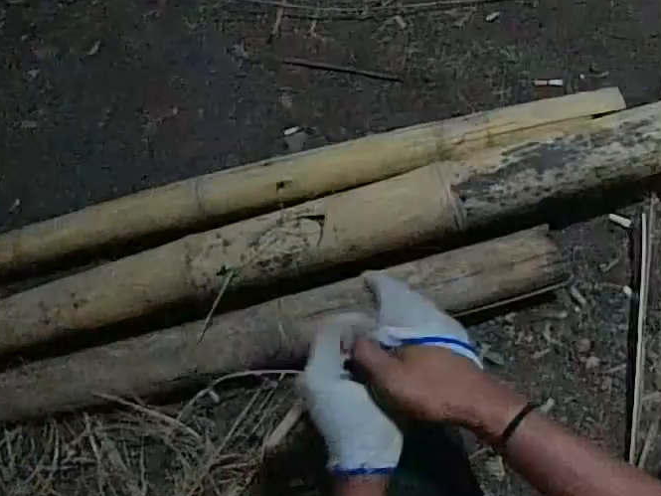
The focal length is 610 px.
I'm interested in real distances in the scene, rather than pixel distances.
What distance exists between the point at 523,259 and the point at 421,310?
0.889 feet

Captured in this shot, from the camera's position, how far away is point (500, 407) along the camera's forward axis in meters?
0.43

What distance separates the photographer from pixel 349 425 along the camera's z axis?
0.48 m

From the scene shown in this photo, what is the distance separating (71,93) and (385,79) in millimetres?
691

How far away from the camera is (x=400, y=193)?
29.99 inches

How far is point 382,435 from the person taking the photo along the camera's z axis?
1.557 ft

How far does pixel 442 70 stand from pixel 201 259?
0.45 metres

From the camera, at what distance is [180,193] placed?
906mm

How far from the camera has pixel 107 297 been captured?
86.9 cm

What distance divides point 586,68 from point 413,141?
11.26 inches

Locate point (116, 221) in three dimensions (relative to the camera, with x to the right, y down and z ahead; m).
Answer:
(-0.344, -0.032, 0.925)

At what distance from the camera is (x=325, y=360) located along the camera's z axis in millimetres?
500

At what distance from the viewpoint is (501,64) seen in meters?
0.86

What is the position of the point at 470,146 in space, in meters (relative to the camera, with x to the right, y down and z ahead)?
(0.185, -0.136, 0.790)

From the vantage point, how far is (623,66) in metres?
0.79

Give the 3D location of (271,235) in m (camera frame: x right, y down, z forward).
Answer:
(-0.079, -0.015, 0.809)
